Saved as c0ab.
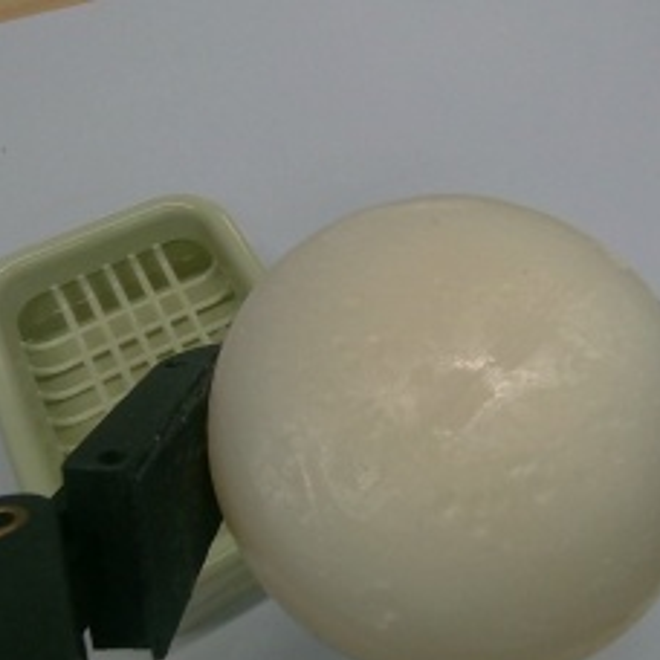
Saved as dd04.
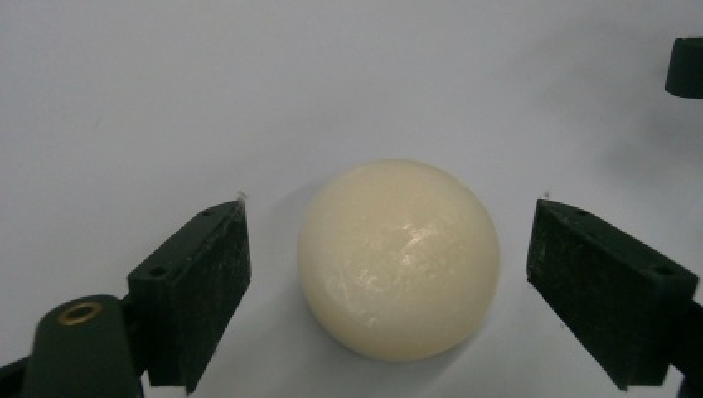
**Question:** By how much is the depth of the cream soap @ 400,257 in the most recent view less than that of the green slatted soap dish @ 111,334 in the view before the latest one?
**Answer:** 95 mm

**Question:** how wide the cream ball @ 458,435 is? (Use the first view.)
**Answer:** about 61 mm

